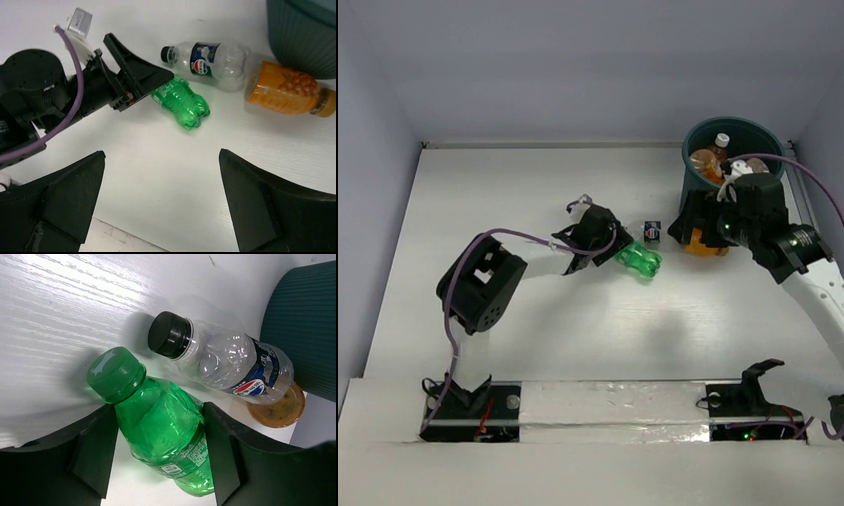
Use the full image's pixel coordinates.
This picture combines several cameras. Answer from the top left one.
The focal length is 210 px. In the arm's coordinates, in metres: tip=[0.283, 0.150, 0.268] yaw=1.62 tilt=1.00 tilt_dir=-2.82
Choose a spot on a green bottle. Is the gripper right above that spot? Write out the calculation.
Green bottle: pixel (181, 102)
Going straight down, the gripper lands at: (219, 146)
Gap right in the picture ≈ -0.049 m
Gap up in the picture ≈ 0.073 m
Picture right, in the arm's axes = (cos(yaw), sin(yaw)) = (cos(1.62), sin(1.62)) = (-0.049, 0.999)
Picture up, in the arm's axes = (-sin(yaw), cos(yaw)) = (-0.999, -0.049)
Move = gap right × picture right + gap up × picture up = -0.049 × (-0.049, 0.999) + 0.073 × (-0.999, -0.049) = (-0.071, -0.053) m
Goal = tip + move = (0.283, 0.150) + (-0.071, -0.053) = (0.212, 0.097) m
Distance to move = √((-0.071)² + (-0.053)²) = 0.089 m
Lined up (within 0.02 m)? 0.089 ≥ 0.02, so no
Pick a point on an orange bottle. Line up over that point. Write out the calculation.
Orange bottle: pixel (286, 89)
Going straight down, the gripper lands at: (219, 146)
Gap right in the picture ≈ 0.101 m
Gap up in the picture ≈ 0.075 m
Picture right, in the arm's axes = (cos(yaw), sin(yaw)) = (cos(1.62), sin(1.62)) = (-0.049, 0.999)
Picture up, in the arm's axes = (-sin(yaw), cos(yaw)) = (-0.999, -0.049)
Move = gap right × picture right + gap up × picture up = 0.101 × (-0.049, 0.999) + 0.075 × (-0.999, -0.049) = (-0.080, 0.097) m
Goal = tip + move = (0.283, 0.150) + (-0.080, 0.097) = (0.203, 0.247) m
Distance to move = √((-0.080)² + 0.097²) = 0.126 m
Already lined up (within 0.02 m)? 0.126 ≥ 0.02, so no
